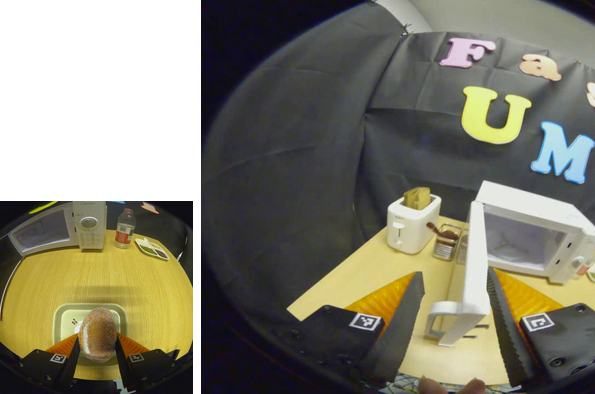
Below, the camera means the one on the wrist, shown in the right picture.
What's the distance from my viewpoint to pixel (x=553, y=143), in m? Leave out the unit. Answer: 0.589
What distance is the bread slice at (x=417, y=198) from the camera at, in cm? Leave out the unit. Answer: 58.4
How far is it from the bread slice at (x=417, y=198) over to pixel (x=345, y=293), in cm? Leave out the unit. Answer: 40.9
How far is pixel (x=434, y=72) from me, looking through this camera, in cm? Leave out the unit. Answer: 71.2
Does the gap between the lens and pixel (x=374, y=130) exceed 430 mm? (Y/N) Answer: Y
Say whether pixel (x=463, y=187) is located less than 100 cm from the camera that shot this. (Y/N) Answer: Y
